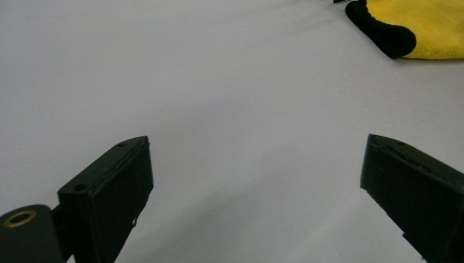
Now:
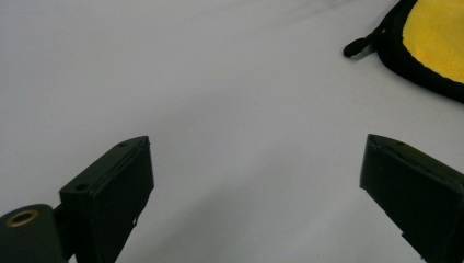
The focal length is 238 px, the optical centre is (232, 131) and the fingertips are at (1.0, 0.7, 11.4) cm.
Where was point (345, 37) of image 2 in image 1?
[356, 45]
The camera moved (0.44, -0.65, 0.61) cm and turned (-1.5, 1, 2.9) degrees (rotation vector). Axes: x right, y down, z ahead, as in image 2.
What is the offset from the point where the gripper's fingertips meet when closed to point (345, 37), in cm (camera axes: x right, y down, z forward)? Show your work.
Match in image 1: (356, 45)
Lens distortion: small
Without the rotation = (356, 45) rotated by (1.5, -1, -2.9) degrees = (347, 33)
Shift in y = 33 - 37 = -4 px, too small to triangulate
Depth ≈ 25.9 cm
Right of the camera = (x - centre x) × depth / focal length = (345 - 232) × 25.9 / 238 = 12.3 cm
Down from the camera = (y - centre y) × depth / focal length = (37 - 131) × 25.9 / 238 = -10.2 cm
Offset = (right, down, depth) - fingertips = (12.3, -10.2, 25.9) - (1.0, 0.7, 11.4) = (11.3, -10.9, 14.5) cm
Would the fingertips close on that exact spot? no
